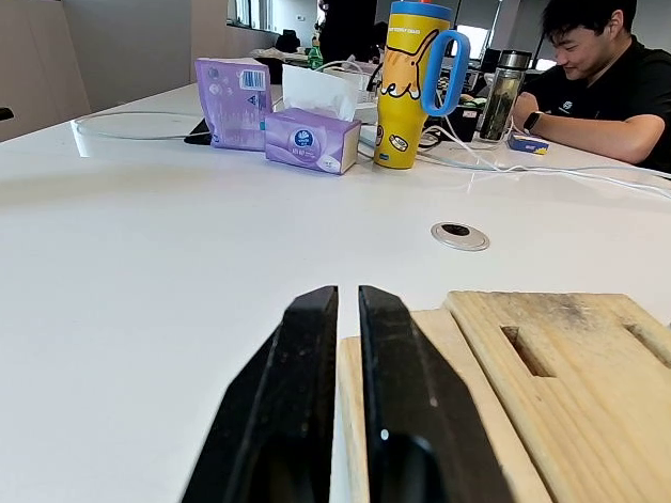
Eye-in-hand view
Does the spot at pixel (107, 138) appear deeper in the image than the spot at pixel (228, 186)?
Yes.
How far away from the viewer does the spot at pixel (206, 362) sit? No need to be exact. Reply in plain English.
I'd say 18 centimetres.
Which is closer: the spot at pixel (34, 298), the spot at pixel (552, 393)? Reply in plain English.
I'd say the spot at pixel (552, 393).
